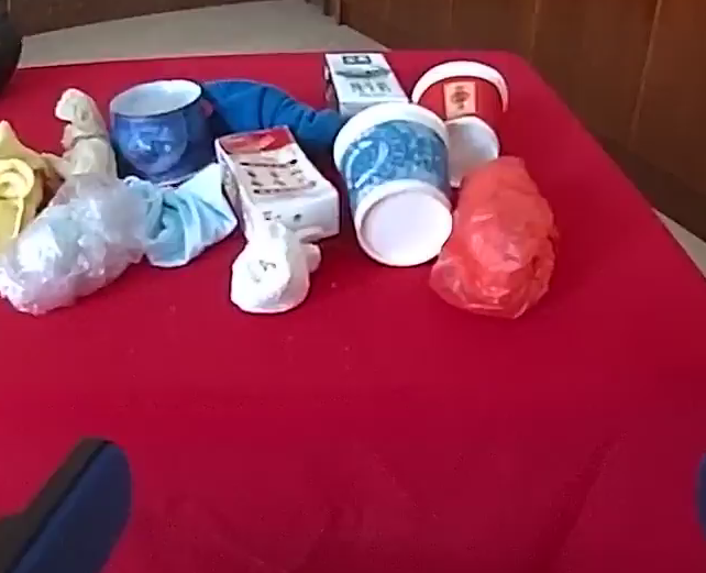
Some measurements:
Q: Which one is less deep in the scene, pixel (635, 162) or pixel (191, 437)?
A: pixel (191, 437)
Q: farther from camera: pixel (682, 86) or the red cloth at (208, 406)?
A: pixel (682, 86)
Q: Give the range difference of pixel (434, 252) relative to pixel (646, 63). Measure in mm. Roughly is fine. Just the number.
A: -900
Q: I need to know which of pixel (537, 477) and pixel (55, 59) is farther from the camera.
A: pixel (55, 59)
